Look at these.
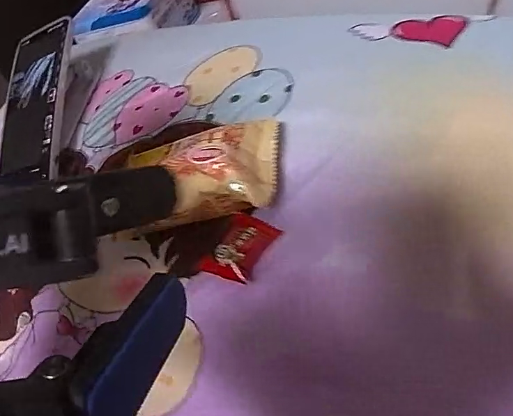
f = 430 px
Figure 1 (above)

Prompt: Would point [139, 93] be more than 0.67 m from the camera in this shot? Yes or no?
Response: no

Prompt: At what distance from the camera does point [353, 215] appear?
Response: 0.211 m

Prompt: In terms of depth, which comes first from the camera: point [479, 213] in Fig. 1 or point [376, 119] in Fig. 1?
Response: point [479, 213] in Fig. 1

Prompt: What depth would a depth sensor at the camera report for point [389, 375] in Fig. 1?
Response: 0.164 m

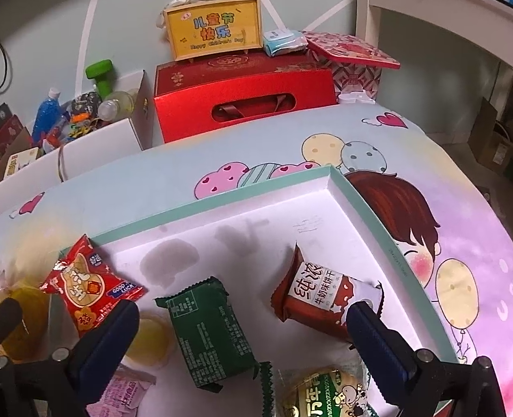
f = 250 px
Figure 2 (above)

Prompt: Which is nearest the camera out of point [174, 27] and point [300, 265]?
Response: point [300, 265]

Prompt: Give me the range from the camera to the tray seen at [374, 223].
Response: 0.193 m

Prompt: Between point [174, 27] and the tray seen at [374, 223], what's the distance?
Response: 0.515 m

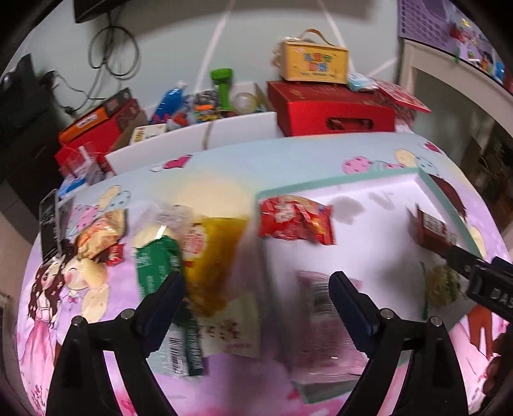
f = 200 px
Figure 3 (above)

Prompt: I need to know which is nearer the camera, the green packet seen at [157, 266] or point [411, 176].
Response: the green packet seen at [157, 266]

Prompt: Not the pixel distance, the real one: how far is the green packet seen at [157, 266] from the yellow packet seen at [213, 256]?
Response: 0.054 m

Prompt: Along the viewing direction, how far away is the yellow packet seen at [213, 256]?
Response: 0.179 m

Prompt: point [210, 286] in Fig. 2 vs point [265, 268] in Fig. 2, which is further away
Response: point [265, 268] in Fig. 2

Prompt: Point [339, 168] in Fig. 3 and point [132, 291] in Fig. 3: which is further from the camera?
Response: point [339, 168] in Fig. 3

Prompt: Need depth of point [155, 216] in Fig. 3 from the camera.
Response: 0.199 m

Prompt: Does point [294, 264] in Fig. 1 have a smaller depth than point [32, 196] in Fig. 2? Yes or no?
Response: yes

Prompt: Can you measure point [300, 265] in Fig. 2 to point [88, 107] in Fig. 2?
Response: 0.598 m

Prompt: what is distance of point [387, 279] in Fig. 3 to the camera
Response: 0.174 m

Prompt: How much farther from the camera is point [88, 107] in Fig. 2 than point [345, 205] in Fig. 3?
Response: 0.224 m

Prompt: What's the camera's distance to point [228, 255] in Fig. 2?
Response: 0.210 m

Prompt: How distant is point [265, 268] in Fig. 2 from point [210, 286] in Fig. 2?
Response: 0.052 m

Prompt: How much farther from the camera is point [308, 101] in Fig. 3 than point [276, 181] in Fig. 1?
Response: 0.143 m

